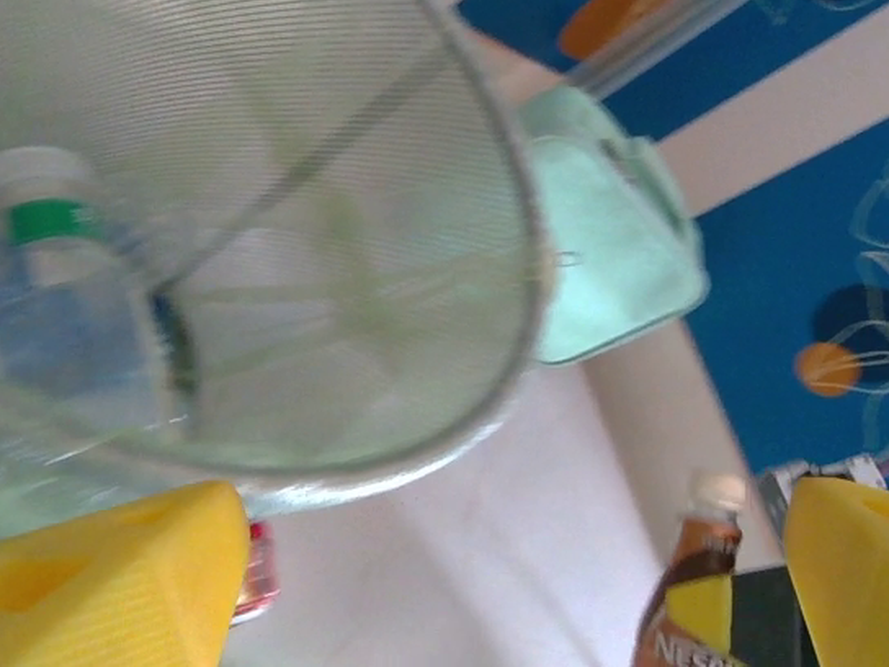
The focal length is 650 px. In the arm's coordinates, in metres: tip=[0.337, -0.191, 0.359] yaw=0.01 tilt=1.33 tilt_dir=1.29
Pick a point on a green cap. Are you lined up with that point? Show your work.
Green cap: at (51, 221)
Where the gripper would land, going straight down: below the image
Offset right in the image ≈ -0.063 m
Offset up in the image ≈ 0.154 m
Image right, in the arm's axes = (cos(yaw), sin(yaw)) = (cos(0.01), sin(0.01)) = (1.000, 0.010)
Image up, in the arm's axes = (-sin(yaw), cos(yaw)) = (-0.010, 1.000)
Move = offset right * image right + offset up * image up = -0.063 * (1.000, 0.010) + 0.154 * (-0.010, 1.000) = (-0.065, 0.153) m
New position = tip + move = (0.337, -0.191) + (-0.065, 0.153) = (0.272, -0.038) m
Length of the move = sqrt((-0.065)^2 + 0.153^2) = 0.166 m
Lined up (within 0.02 m)? 0.166 >= 0.02, so no
